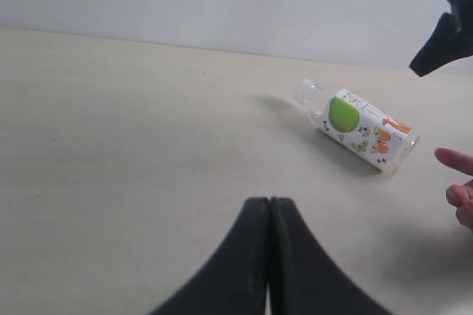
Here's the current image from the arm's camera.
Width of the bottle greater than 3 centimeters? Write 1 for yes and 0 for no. 1
